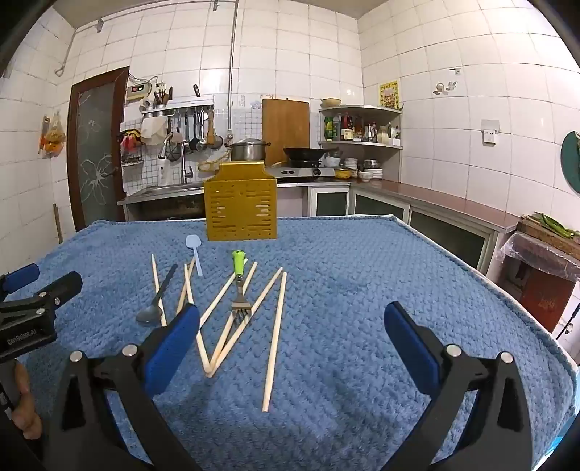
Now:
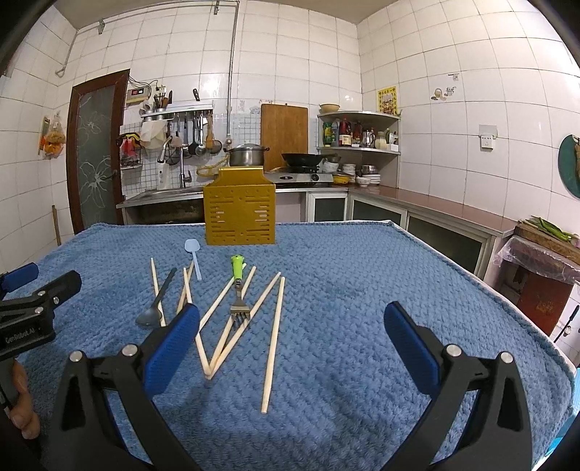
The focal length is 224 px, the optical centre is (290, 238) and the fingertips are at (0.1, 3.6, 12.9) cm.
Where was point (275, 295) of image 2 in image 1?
[277, 291]
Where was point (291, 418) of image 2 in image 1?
[293, 416]
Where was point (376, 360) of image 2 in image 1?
[378, 357]
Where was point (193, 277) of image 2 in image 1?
[194, 273]
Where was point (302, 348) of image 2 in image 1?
[304, 345]
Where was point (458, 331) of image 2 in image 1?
[461, 328]
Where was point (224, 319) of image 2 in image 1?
[225, 316]
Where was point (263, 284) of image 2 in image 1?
[265, 279]
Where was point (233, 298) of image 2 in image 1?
[234, 294]
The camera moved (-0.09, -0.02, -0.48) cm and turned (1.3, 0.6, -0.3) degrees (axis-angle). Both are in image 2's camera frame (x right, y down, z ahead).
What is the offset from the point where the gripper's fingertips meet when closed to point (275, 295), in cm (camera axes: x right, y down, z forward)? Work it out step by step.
Same point in image 1: (277, 291)
Lens distortion: small
With the camera's turn undone = (277, 291) rotated by (-1.3, -0.6, 0.3) degrees = (274, 296)
Disparity in x = 274 - 275 = -1 px, too small to triangulate
Estimated depth ≈ 30.5 cm
Right of the camera ≈ -2.0 cm
Down from the camera ≈ 8.1 cm
Offset = (right, down, depth) - fingertips = (-2.0, 8.1, 30.5) - (0.1, 3.6, 12.9) = (-2.1, 4.5, 17.6) cm
Would the fingertips close on that exact spot? no
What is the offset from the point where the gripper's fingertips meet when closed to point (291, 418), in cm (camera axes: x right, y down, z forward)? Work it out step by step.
Same point in image 1: (293, 416)
Lens distortion: too large to triangulate
Estimated depth ≈ 13.5 cm
Right of the camera ≈ 0.1 cm
Down from the camera ≈ 14.3 cm
Offset = (right, down, depth) - fingertips = (0.1, 14.3, 13.5) - (0.1, 3.6, 12.9) = (0.0, 10.7, 0.6) cm
Would the fingertips close on that exact spot? no
